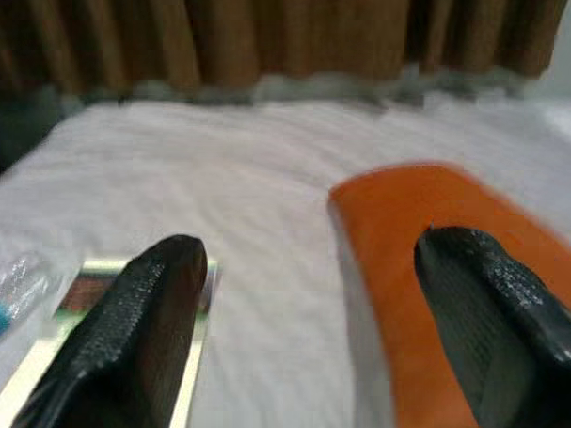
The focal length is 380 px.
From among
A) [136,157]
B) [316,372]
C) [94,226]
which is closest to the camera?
[316,372]

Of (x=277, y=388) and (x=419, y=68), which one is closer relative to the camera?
(x=277, y=388)

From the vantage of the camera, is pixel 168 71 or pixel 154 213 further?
pixel 168 71

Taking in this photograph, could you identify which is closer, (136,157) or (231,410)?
(231,410)

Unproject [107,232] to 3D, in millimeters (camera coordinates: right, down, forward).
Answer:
(-292, 31, 627)

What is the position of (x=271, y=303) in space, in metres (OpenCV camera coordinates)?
(-0.019, 0.118, 0.505)

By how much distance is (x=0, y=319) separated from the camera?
467 millimetres

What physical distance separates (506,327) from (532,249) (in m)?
0.38

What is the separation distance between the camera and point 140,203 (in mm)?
701

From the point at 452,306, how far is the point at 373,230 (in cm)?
41.3

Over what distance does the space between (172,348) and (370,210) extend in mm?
480

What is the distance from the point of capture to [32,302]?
505 millimetres

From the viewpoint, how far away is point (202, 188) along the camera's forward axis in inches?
29.44

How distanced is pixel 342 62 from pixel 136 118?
22.35 inches

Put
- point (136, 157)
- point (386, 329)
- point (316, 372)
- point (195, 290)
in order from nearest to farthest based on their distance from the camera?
point (195, 290)
point (386, 329)
point (316, 372)
point (136, 157)

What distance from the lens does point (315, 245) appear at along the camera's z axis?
0.60 m

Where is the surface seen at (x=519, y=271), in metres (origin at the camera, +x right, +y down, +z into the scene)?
(0.043, 0.011, 0.070)

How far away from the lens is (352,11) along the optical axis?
3.077 ft

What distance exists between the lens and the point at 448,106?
1050mm

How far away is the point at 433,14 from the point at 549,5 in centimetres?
27.3

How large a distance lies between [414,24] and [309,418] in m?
0.95

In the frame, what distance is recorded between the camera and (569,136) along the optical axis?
34.69 inches

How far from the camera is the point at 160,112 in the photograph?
1.03 m
